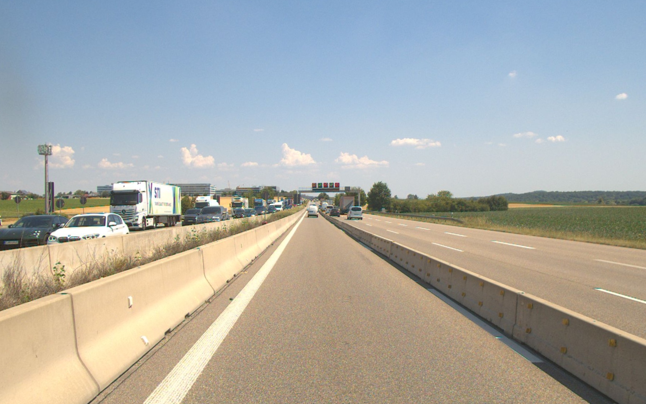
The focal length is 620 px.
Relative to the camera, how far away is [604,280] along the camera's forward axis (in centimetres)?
1410

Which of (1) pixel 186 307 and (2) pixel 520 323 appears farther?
(1) pixel 186 307

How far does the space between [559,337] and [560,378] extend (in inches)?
31.2

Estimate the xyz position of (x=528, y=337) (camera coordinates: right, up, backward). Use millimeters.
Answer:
(2415, -1517, -7240)

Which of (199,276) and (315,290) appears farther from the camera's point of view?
(315,290)

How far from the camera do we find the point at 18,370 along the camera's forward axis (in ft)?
13.1

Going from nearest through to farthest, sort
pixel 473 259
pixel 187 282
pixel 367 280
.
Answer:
pixel 187 282
pixel 367 280
pixel 473 259

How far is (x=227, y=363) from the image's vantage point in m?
6.30

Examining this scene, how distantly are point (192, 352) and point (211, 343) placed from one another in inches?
20.9

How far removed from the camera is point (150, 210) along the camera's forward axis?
5412 centimetres

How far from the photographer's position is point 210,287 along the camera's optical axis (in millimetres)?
10712

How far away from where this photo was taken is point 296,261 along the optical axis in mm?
18306

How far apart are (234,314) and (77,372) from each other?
426cm

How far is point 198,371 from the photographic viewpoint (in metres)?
5.84

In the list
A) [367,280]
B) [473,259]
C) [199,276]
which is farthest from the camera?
[473,259]

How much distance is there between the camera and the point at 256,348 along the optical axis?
6.86 m

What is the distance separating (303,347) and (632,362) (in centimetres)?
334

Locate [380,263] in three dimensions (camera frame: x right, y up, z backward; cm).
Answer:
(167, -170, -1802)

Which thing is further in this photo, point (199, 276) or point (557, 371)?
point (199, 276)

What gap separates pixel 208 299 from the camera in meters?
10.2

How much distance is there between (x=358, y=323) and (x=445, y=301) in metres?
2.60

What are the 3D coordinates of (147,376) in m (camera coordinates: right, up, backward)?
(-1.61, -1.53, -5.68)

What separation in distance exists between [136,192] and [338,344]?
4736cm
